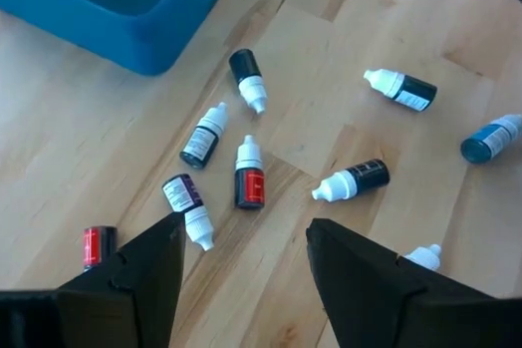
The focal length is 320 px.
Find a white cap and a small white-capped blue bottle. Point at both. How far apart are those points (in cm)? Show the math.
White cap: pixel (249, 153), depth: about 21.2 cm
Small white-capped blue bottle: pixel (481, 147), depth: about 21.7 cm
Gap in the image plane: about 15.8 cm
Depth gap = 21.7 - 21.2 = 0.5 cm
Straight-line distance = sqrt(gap in the image plane^2 + depth gap^2) = sqrt(15.8^2 + 0.5^2) = 15.8 cm
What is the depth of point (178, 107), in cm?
24.3
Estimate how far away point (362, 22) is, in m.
0.278
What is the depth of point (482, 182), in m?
0.228
